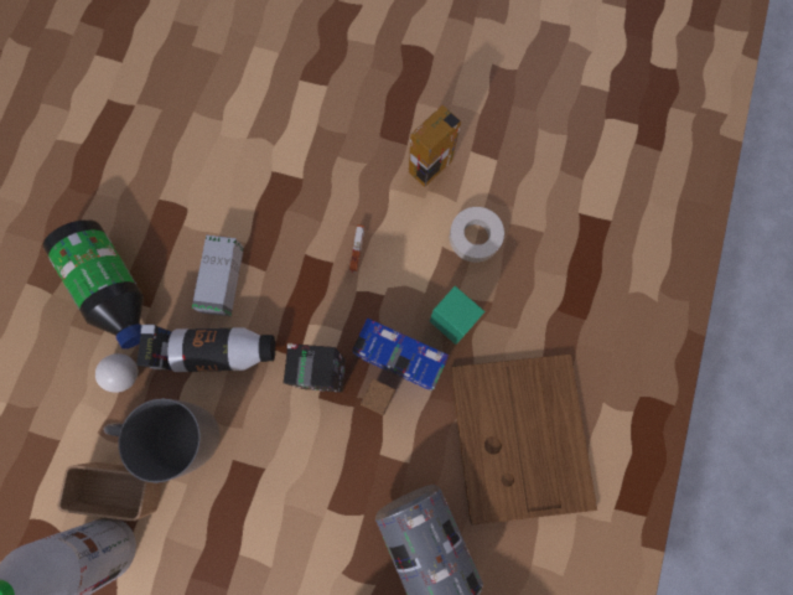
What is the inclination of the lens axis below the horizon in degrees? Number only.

78

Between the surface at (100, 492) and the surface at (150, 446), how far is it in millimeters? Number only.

77

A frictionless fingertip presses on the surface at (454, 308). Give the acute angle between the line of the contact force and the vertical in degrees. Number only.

0

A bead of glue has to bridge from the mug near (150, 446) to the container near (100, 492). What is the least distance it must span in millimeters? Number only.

7

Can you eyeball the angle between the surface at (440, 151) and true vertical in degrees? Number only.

0

